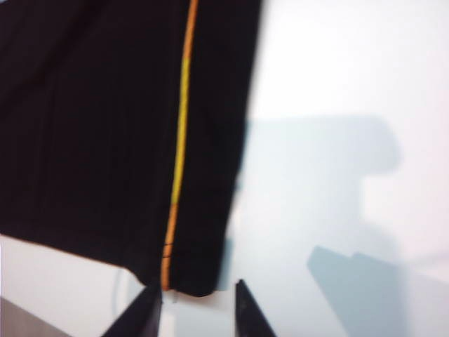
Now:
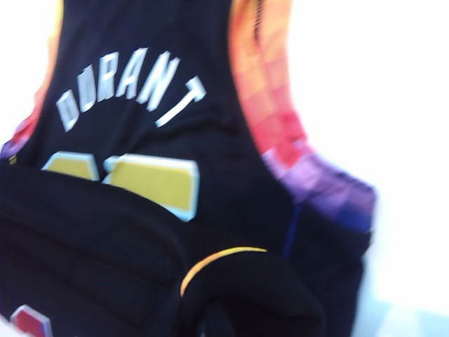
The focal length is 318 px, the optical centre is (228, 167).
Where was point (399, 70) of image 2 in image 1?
out of view
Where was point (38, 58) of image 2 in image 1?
out of view
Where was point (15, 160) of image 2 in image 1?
out of view
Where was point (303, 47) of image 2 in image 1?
out of view
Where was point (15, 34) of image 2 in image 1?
out of view
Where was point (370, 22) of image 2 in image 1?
out of view
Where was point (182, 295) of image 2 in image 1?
on the gripper
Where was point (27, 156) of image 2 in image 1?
out of view
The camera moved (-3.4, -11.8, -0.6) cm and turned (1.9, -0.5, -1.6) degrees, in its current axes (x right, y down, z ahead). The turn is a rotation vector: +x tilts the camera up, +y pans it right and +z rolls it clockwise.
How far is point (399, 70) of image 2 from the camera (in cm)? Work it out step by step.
In image 1: out of view, so can't triangulate
Depth by eye ≈ 16.8 cm
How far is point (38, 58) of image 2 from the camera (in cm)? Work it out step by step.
In image 1: out of view, so can't triangulate
Depth by eye ≈ 38.9 cm
